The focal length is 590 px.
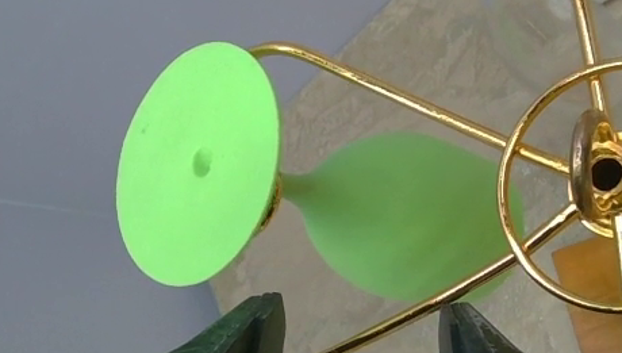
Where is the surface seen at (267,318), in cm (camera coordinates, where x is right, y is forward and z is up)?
(-0.8, 11.8, -2.8)

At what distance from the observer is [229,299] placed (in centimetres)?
64.9

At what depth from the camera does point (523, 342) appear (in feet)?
1.422

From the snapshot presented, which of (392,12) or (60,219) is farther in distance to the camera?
(60,219)

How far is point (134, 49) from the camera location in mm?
524

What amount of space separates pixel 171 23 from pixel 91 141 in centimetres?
14.9

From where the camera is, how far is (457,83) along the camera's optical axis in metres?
0.509

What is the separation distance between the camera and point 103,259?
633 mm

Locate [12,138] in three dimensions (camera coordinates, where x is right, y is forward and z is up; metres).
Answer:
(-0.260, 0.552, 0.033)

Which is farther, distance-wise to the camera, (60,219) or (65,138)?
(60,219)

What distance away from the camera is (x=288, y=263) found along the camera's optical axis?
60.2 cm

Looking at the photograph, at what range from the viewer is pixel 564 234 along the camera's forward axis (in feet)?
1.390

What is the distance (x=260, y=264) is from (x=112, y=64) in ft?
0.798

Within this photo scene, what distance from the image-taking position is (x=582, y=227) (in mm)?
416

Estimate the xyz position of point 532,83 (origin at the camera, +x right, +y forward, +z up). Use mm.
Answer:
(183, 464, 77)

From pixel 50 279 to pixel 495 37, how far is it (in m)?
0.465

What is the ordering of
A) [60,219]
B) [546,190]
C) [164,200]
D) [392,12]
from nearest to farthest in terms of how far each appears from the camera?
[164,200], [546,190], [392,12], [60,219]

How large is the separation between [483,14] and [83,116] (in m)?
0.372

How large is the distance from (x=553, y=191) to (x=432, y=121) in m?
0.131

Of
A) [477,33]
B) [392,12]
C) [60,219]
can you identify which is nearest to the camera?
[477,33]

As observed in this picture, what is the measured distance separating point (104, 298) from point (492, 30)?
0.450 metres

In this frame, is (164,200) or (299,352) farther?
(299,352)

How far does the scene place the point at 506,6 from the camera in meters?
0.491
